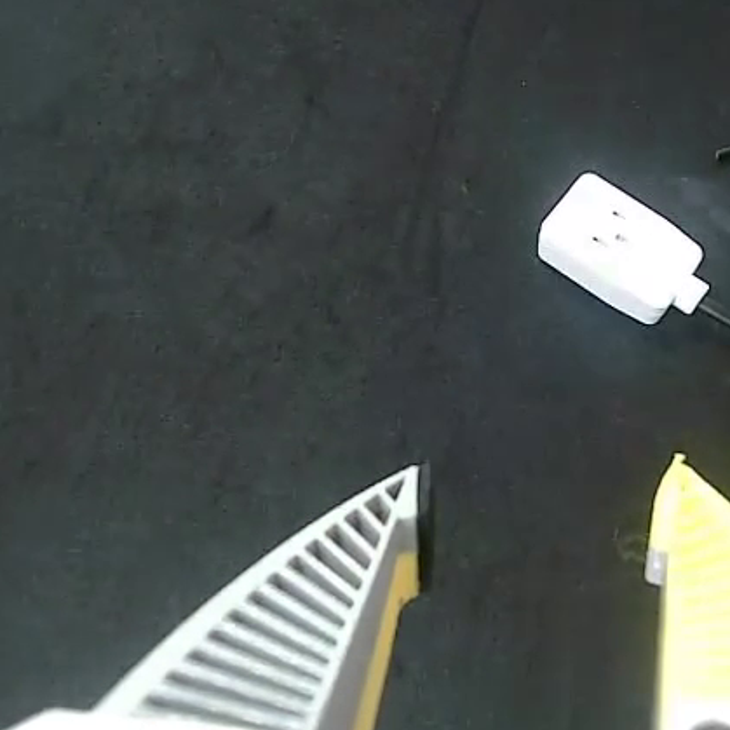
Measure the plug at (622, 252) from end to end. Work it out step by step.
Actual size ≈ 5.5 cm
Edge pixels: (556, 208), (698, 302)
Apparent size = √((698 − 556)² + (302 − 208)²) = 170 px
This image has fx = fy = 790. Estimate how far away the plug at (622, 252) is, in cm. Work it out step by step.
Distance from the camera = focal length × actual size / apparent size = 790 × 5.5 / 170 = 25.6 cm
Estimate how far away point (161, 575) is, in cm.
24.3
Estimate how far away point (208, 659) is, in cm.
8.7
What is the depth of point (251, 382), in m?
0.262
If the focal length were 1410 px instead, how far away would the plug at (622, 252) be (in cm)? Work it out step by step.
Distance from the camera = focal length × actual size / apparent size = 1410 × 5.5 / 170 = 45.6 cm
